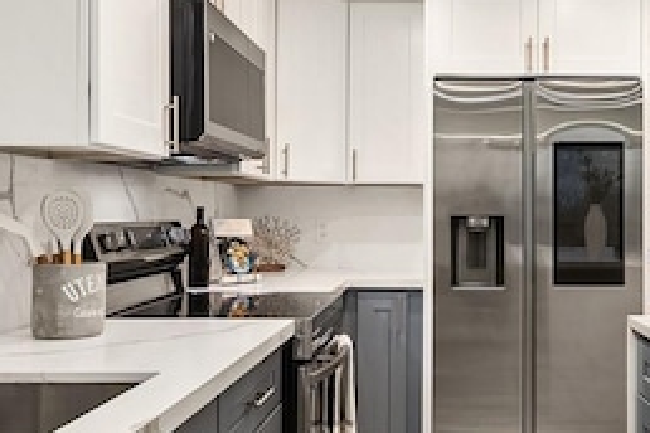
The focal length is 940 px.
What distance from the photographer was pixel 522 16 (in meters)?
4.37

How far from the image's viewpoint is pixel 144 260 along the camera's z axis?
325cm

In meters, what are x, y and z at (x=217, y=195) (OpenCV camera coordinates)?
(-0.50, -0.09, 4.69)

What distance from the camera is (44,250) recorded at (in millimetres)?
2705

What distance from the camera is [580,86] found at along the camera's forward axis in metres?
4.26

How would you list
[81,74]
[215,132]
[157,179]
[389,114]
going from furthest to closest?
1. [389,114]
2. [157,179]
3. [215,132]
4. [81,74]

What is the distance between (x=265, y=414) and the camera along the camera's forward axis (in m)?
2.30

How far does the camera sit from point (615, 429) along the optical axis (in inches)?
162

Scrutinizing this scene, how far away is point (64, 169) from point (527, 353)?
2288 millimetres

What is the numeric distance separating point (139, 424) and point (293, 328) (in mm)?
1343

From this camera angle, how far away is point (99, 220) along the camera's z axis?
3.08 m

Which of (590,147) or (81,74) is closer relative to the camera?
(81,74)

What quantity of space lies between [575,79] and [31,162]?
2552 mm

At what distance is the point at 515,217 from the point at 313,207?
1244 millimetres

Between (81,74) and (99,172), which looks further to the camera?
(99,172)

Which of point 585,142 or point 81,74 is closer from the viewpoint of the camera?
point 81,74

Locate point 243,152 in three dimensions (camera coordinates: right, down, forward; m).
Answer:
(-0.27, -0.21, 3.36)

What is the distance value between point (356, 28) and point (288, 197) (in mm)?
944

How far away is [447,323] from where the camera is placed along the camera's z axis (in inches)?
169

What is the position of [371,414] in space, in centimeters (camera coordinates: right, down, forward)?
(22, 94, 441)

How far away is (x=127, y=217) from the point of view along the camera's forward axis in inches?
131

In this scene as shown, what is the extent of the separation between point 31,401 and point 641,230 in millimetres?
3116

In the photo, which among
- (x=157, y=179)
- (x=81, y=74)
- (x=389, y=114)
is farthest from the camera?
(x=389, y=114)
